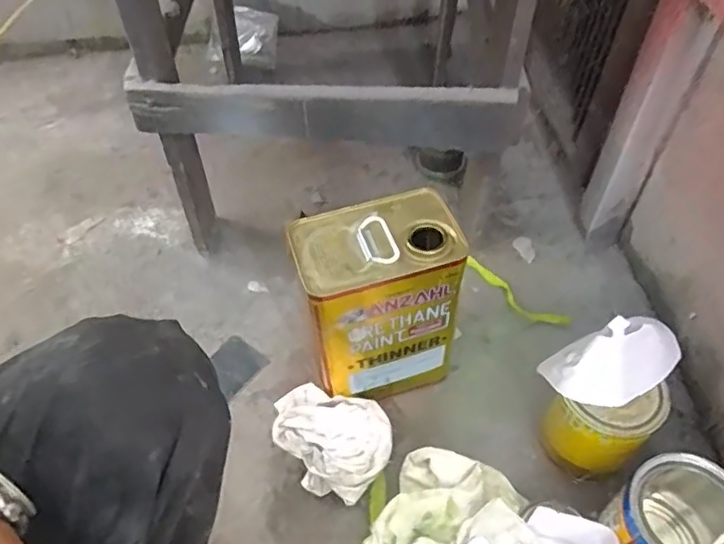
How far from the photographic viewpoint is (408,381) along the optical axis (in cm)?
72.4

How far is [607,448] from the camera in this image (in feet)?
1.927

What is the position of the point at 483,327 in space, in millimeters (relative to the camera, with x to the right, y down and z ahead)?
(172, 78, 815)

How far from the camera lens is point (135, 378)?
0.312 m

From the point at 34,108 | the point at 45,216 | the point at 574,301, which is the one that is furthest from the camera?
the point at 34,108

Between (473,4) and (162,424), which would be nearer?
(162,424)

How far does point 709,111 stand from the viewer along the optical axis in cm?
63.8

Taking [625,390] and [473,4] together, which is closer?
[625,390]

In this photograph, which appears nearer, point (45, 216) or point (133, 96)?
point (133, 96)

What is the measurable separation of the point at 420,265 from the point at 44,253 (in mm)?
710

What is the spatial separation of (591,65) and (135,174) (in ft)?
2.758

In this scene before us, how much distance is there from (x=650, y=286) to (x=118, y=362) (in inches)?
28.41

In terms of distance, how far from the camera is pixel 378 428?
679 millimetres

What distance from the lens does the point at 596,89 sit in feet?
2.762

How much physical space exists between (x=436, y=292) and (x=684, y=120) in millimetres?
377

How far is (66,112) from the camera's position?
126.9 cm

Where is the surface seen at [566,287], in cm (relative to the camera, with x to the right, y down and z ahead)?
(29.8, 2.3, 83.9)

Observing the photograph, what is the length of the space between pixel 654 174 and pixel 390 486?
1.732ft

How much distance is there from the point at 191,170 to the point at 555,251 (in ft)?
1.857

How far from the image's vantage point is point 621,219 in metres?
0.861

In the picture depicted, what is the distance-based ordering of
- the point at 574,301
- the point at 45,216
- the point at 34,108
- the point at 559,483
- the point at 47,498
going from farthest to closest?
the point at 34,108, the point at 45,216, the point at 574,301, the point at 559,483, the point at 47,498

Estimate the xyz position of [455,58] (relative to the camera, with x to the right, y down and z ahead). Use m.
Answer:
(0.204, -0.467, 1.260)

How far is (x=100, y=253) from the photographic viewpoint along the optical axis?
96.7 cm
